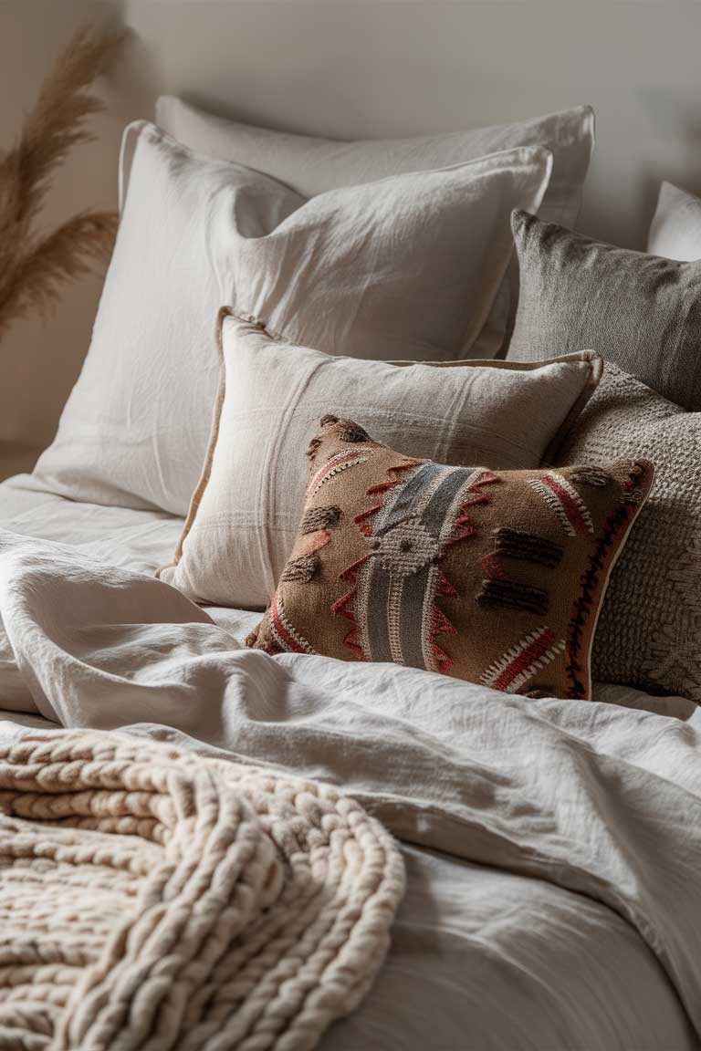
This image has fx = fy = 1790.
- In three-dimensional space, how far apart are the kilim style cushion at (453, 565) and the point at (226, 490)?
- approx. 1.3 feet
- Please tell me whether the kilim style cushion at (453, 565) or the large white pillow at (278, 278) is farther from the camera.
- the large white pillow
- Depth difference? the point at (69, 348) vs. the point at (226, 490).
- approx. 3.9 feet
